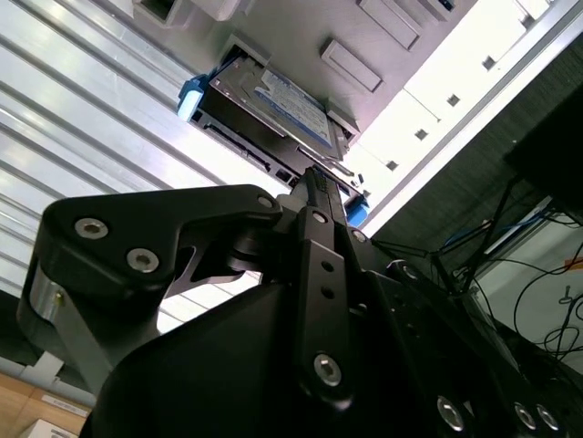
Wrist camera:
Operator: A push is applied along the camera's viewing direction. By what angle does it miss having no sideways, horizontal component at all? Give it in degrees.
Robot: 30 deg
